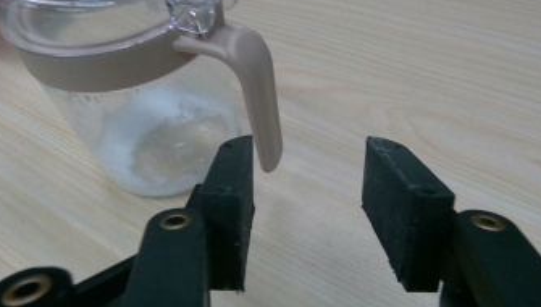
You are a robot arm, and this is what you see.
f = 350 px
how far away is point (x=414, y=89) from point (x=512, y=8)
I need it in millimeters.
142 mm
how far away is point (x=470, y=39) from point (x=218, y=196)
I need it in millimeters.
262 mm
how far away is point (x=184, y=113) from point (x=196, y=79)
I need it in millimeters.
16 mm
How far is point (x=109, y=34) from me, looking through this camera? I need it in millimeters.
117 mm
